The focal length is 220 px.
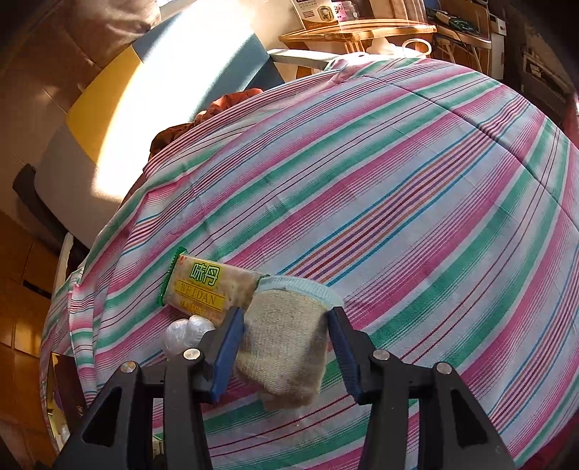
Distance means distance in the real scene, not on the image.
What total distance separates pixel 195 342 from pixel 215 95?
797 mm

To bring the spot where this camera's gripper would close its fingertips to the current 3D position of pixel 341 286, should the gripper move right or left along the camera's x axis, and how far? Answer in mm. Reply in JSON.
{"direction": "right", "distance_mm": 38}

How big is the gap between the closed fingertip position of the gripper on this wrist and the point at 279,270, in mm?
50

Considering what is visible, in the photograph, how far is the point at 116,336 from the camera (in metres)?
0.207

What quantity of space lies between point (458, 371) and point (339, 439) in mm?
87

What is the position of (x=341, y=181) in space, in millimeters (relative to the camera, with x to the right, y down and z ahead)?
(51, -64, 189)

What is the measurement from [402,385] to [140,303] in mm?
259

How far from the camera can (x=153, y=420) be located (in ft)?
0.473

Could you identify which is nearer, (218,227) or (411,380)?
(411,380)

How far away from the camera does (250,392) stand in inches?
5.38

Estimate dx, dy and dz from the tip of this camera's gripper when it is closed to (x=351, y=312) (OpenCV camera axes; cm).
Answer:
(4.4, 0.3, 1.1)

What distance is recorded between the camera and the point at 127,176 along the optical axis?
2.216ft

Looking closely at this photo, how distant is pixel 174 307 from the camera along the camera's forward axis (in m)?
0.181

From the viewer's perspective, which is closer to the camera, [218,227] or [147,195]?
[218,227]

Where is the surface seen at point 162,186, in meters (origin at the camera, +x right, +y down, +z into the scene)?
(-0.176, -0.096, 0.276)

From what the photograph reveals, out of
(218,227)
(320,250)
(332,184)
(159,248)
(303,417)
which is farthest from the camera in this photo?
(159,248)

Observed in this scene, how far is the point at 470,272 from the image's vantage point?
0.115 m

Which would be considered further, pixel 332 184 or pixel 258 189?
pixel 258 189

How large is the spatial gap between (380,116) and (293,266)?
20.7 centimetres

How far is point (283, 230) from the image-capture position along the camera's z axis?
18.9 cm

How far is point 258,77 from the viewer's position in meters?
0.606

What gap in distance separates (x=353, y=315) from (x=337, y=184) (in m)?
0.114

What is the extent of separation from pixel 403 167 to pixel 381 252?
0.090m

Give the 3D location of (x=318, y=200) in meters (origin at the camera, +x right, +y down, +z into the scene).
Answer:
(0.030, -0.046, 0.190)

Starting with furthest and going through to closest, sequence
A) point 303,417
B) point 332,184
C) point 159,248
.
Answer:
1. point 159,248
2. point 332,184
3. point 303,417

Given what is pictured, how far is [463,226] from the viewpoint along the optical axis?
13.0 centimetres

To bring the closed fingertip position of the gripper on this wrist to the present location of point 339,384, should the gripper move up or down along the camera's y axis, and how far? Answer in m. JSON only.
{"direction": "down", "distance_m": 0.047}
